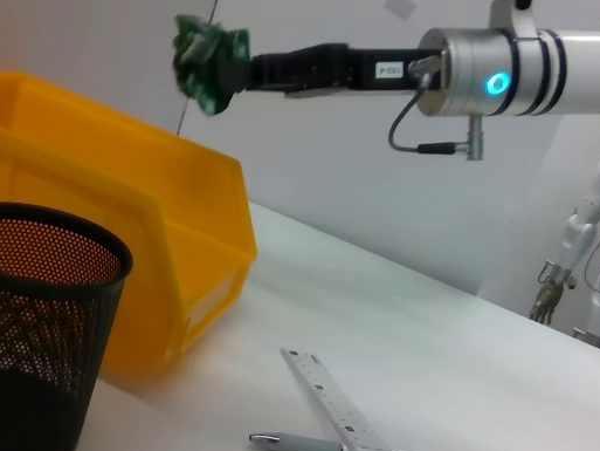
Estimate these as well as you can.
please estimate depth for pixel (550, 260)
roughly 241.9 centimetres
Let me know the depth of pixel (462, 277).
roughly 83.3 centimetres
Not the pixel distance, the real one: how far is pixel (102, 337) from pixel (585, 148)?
roughly 226.5 centimetres
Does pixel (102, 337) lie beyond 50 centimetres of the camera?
nope
